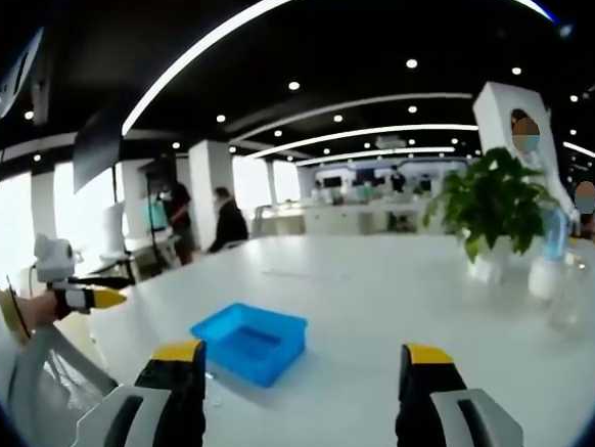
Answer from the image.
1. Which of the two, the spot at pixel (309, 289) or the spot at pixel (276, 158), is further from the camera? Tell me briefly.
The spot at pixel (276, 158) is more distant.
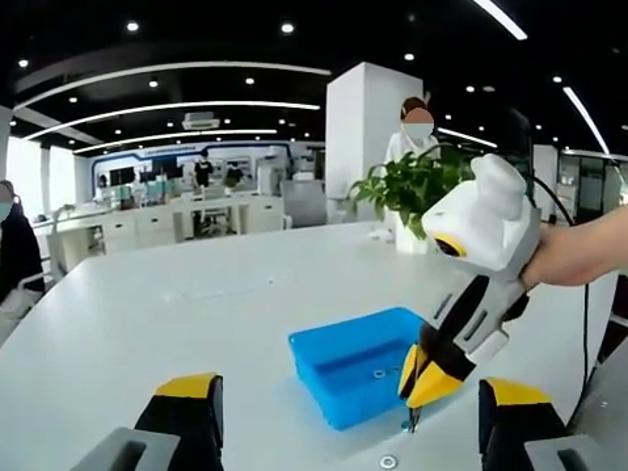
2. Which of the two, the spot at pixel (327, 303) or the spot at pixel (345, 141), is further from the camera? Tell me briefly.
The spot at pixel (345, 141) is more distant.
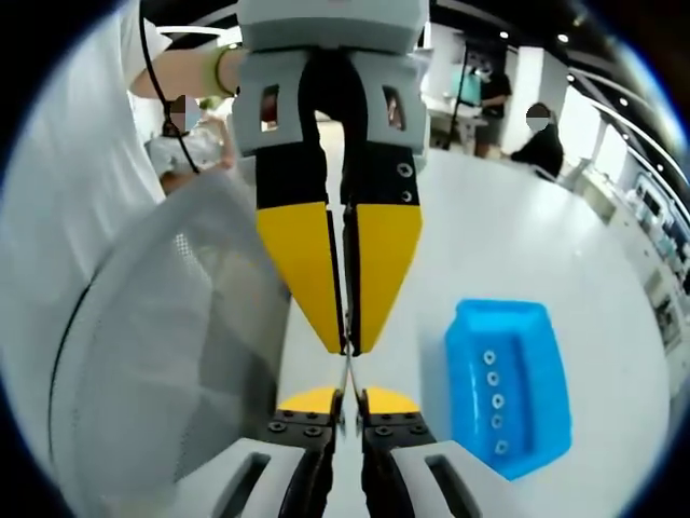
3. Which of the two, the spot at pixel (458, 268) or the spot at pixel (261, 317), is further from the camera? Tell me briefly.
The spot at pixel (458, 268) is more distant.
